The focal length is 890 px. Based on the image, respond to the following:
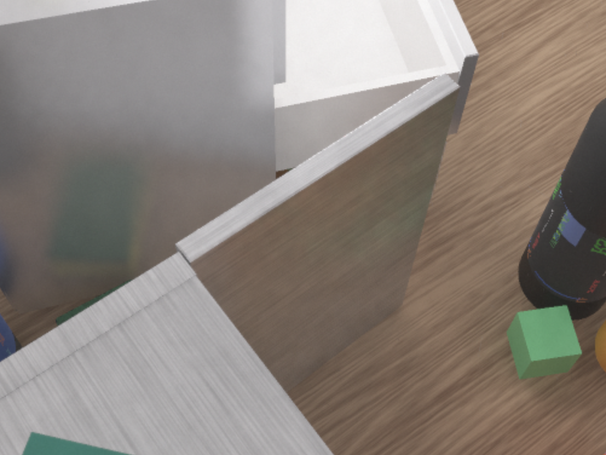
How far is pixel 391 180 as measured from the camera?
57.5 centimetres

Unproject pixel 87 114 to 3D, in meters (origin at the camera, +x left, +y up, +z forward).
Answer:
(0.142, 0.075, 0.599)

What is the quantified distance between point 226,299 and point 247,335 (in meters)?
0.075

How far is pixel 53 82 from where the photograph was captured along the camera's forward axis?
0.565 meters

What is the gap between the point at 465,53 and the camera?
0.671m

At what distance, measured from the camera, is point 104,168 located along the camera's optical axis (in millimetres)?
657

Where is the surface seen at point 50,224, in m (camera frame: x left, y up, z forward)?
(0.194, 0.003, 0.701)

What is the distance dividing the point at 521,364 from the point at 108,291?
366mm

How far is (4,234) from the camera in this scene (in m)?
0.696

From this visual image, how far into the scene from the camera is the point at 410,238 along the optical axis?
0.690 meters

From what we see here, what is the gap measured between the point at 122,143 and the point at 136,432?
0.263 meters

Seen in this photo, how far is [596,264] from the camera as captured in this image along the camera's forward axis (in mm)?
716

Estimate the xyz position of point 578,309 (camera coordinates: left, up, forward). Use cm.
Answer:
(-24.9, -7.4, 79.2)

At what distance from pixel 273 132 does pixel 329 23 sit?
0.194 metres

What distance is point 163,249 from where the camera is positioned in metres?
0.782

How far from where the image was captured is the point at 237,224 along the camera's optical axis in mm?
485
